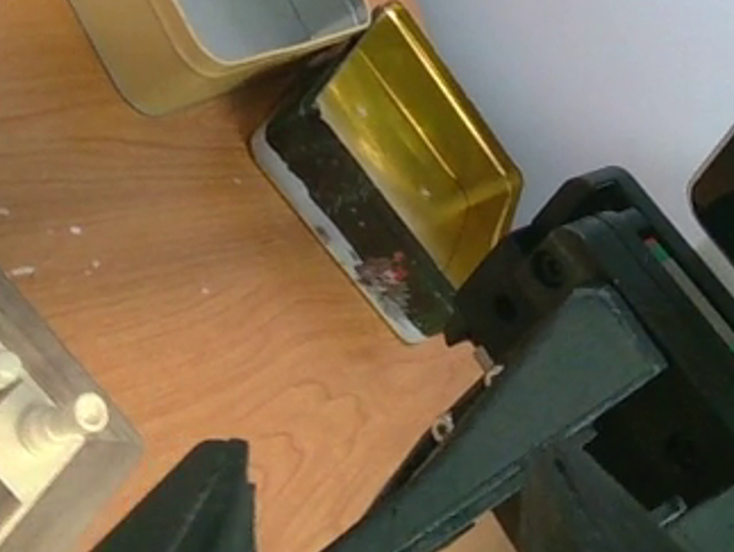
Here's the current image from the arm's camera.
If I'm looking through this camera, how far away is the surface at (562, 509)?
78 millimetres or so.
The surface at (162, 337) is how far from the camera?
It's about 417 millimetres away.
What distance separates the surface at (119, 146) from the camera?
Looks like 432 millimetres.
